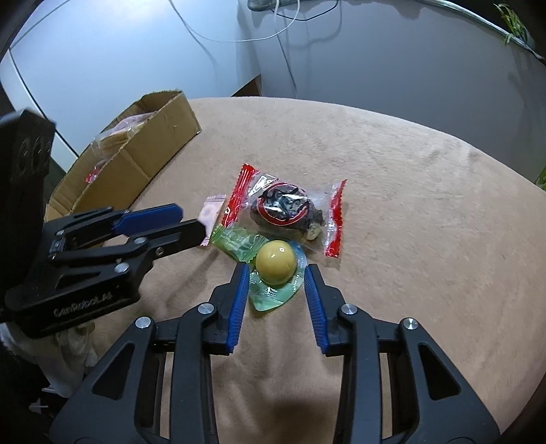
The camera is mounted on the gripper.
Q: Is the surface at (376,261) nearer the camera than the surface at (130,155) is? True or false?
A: true
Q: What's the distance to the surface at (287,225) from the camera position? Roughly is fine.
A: about 13 cm
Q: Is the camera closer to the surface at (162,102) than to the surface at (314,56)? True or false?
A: true
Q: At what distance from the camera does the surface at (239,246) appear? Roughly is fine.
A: about 15 cm
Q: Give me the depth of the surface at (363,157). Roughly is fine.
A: about 17 cm
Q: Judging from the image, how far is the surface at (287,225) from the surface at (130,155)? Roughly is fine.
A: about 19 cm
